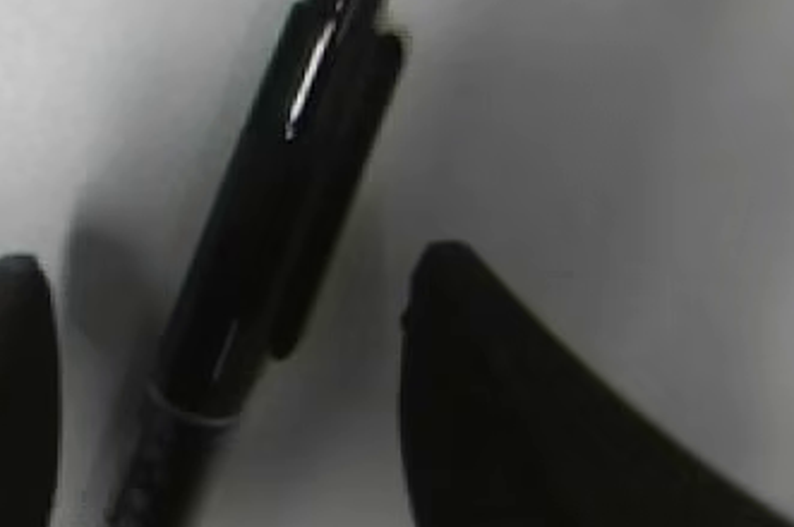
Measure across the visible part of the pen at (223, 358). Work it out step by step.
Real size ~ 1.2 cm
Opposite edges: (161, 334), (259, 372)
Size in the image = sqrt((259 - 161)**2 + (372 - 334)**2) = 105 px
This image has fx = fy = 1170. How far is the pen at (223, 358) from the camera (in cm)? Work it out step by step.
Distance from the camera = focal length * real size / size in the image = 1170 * 1.2 / 105 = 13.4 cm
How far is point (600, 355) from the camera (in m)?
0.134
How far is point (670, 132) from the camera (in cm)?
12.8
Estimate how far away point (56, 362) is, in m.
0.123
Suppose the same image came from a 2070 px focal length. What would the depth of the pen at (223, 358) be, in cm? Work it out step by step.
Distance from the camera = focal length * real size / size in the image = 2070 * 1.2 / 105 = 23.7 cm
